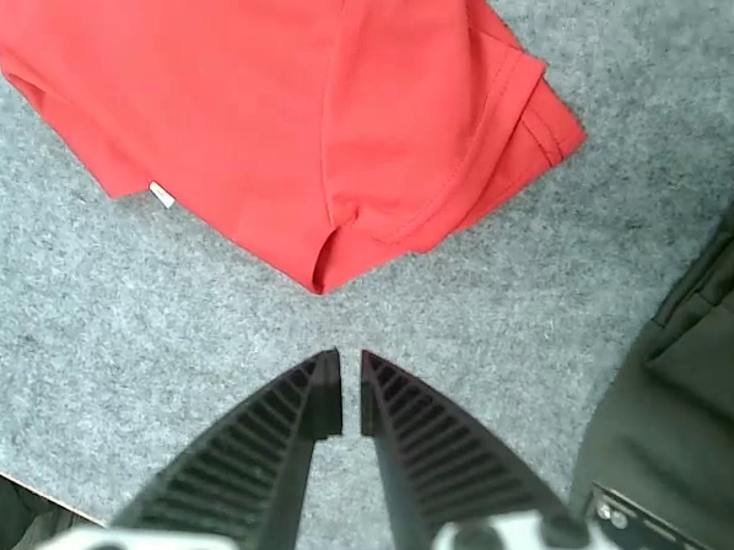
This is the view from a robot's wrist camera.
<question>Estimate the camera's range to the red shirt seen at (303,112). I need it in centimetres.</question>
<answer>The red shirt seen at (303,112) sits 21.5 cm from the camera.</answer>
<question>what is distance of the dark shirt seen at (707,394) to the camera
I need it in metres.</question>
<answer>The estimated depth of the dark shirt seen at (707,394) from the camera is 0.241 m.</answer>
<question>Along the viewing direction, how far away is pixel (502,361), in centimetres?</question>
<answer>The distance from the camera to pixel (502,361) is 25.5 cm.</answer>
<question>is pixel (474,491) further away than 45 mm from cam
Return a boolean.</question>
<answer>true</answer>
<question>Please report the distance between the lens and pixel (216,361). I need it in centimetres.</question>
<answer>From the viewpoint of this photo, pixel (216,361) is 27.7 cm away.</answer>
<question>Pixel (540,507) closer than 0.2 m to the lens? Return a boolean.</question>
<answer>true</answer>
